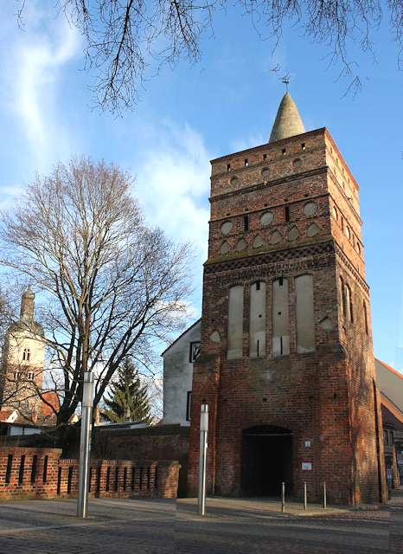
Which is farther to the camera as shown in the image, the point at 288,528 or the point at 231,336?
the point at 231,336

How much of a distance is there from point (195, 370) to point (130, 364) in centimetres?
441

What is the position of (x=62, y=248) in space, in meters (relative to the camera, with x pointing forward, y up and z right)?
(19.11, 1.04, -5.13)

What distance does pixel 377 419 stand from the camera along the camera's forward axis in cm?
1942

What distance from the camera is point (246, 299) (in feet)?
63.9

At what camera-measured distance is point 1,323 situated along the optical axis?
19.3m

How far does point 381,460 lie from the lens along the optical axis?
19.1 meters

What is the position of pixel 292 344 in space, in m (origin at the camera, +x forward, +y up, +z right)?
(17.88, -2.35, 3.15)

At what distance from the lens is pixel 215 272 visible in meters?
20.6

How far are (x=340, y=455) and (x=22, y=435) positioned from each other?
15.8 m

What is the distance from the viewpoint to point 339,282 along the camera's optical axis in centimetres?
1820

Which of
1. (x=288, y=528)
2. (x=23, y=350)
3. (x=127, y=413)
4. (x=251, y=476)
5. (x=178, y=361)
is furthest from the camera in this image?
(x=127, y=413)

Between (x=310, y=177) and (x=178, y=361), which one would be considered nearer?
(x=310, y=177)

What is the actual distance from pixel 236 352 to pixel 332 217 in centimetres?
618

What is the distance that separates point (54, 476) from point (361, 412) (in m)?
10.4

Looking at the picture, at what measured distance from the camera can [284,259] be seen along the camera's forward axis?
19.2 meters

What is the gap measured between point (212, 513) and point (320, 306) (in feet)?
27.7

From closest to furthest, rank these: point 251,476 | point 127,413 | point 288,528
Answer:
point 288,528 < point 251,476 < point 127,413

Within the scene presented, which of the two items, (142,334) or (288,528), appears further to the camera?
(142,334)

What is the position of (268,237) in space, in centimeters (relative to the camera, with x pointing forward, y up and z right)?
(2016, 153, 261)

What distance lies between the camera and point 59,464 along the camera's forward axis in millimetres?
12570

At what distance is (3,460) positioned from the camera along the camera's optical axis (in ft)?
37.2

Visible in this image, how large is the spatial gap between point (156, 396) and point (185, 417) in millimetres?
23291
